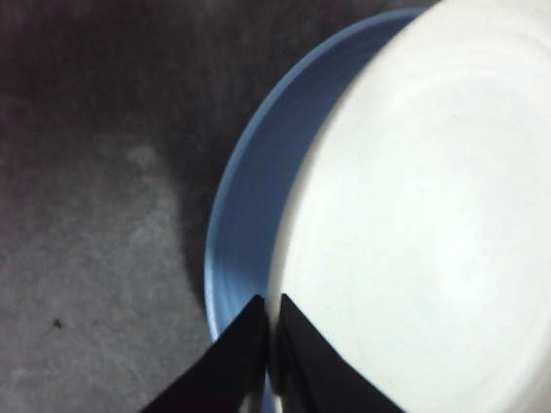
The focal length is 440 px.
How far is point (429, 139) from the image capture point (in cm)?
13.6

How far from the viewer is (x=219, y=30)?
0.170m

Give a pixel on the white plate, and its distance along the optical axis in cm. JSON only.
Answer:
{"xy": [430, 221], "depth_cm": 14.4}

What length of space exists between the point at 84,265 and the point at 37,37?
8.0 centimetres

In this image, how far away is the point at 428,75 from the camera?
12.6cm

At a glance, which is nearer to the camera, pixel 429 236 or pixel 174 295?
pixel 429 236

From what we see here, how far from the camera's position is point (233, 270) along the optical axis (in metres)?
0.175

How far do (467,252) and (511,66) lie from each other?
6.5 cm

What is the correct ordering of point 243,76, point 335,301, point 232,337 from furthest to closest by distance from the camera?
point 243,76, point 335,301, point 232,337

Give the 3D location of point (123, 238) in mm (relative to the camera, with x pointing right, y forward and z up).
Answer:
(-58, 169, -12)

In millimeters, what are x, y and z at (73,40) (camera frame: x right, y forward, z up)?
(-68, 148, 56)

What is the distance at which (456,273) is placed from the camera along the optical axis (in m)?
0.156

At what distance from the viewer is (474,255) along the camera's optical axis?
0.160 meters

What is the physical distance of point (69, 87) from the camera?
0.494ft

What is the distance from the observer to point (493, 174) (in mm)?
160

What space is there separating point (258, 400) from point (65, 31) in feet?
0.429

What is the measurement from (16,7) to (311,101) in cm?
10.6

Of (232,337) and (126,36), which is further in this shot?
(126,36)
